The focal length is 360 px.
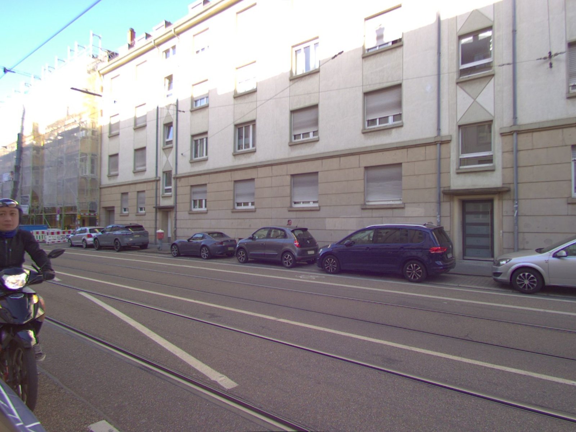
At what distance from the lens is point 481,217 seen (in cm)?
1328

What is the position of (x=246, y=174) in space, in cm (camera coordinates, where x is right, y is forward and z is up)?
(-232, 2015, 224)

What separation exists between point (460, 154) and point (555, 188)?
10.3 feet

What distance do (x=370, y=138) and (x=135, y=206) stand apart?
19515mm

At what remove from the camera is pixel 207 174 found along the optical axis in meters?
22.2

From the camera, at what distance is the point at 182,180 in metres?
23.9

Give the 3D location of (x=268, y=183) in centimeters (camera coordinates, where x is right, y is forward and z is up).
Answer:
(-107, 1912, 167)

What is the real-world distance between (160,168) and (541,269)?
23.4 metres

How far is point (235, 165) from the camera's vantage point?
68.0 ft

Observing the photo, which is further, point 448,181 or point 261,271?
point 448,181

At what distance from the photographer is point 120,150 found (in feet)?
96.0

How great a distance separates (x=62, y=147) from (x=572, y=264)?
36490 millimetres

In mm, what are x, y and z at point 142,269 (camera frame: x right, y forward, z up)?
(-5070, 12506, -1804)

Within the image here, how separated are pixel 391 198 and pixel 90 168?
2631cm

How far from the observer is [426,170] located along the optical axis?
1399cm

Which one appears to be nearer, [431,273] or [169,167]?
[431,273]

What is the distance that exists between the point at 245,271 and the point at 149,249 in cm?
1316

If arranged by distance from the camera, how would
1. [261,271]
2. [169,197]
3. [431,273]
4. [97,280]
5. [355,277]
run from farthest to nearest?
[169,197] → [261,271] → [355,277] → [431,273] → [97,280]

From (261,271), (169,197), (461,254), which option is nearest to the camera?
(261,271)

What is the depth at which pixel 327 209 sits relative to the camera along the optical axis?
16.8 metres

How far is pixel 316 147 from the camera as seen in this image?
1727 centimetres

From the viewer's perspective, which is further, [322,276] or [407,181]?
[407,181]

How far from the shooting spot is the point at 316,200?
1746 cm
